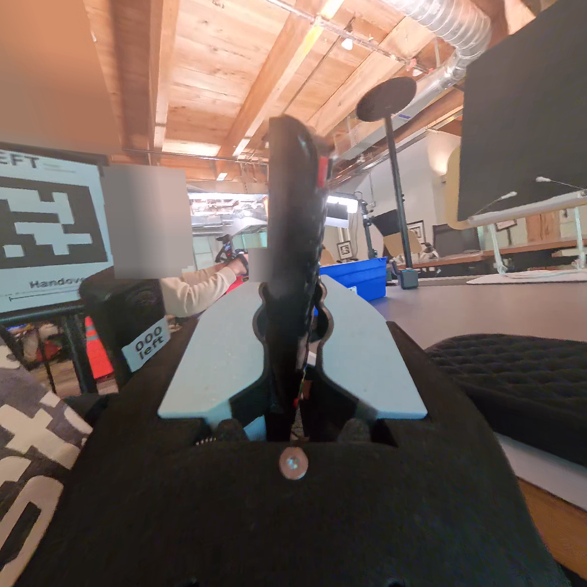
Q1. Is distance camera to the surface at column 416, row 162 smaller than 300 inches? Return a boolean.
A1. True

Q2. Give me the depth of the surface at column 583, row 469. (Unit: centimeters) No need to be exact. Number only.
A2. 11

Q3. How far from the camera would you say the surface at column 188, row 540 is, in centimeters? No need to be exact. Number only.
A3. 4

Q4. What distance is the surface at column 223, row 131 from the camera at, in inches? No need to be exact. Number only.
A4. 169

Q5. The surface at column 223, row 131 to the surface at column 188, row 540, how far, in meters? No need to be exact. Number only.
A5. 5.28

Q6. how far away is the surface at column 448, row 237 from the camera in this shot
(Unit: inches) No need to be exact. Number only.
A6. 115

